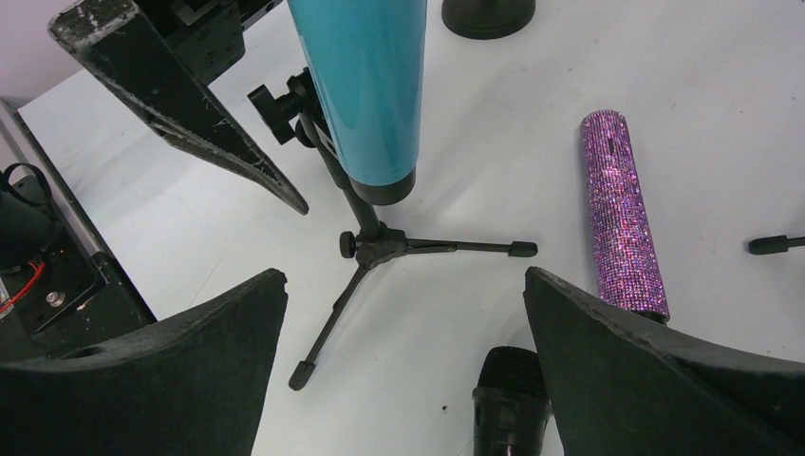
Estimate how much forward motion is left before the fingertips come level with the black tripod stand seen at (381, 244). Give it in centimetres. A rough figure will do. 11
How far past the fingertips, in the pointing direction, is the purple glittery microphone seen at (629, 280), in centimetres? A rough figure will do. 6
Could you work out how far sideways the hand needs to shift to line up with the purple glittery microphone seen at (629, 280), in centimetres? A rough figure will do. 15 to the right
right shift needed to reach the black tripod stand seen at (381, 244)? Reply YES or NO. NO
